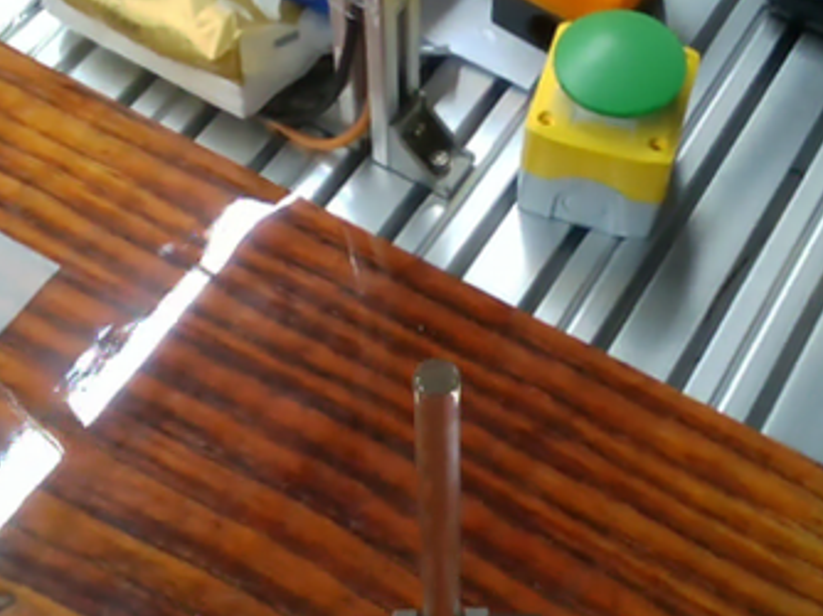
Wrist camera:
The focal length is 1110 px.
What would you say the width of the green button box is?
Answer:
7.2 cm
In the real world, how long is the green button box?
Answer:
10.3 cm
